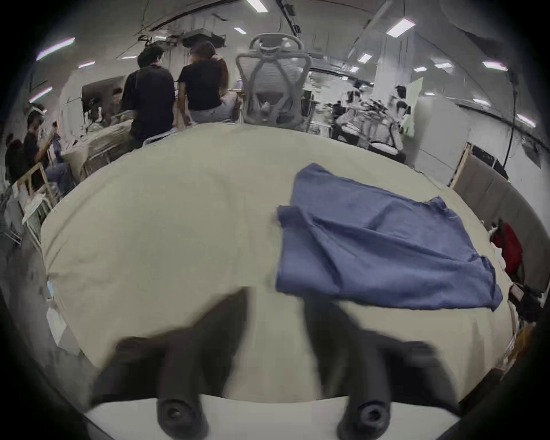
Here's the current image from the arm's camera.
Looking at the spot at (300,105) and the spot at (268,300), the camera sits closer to the spot at (268,300).
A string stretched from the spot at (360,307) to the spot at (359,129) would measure 162.0 in.
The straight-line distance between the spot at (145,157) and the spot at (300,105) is 40.2 in.
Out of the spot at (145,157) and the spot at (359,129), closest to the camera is the spot at (145,157).
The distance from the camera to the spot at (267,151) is 20.3 in.
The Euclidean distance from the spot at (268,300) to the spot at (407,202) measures 16.9 in.
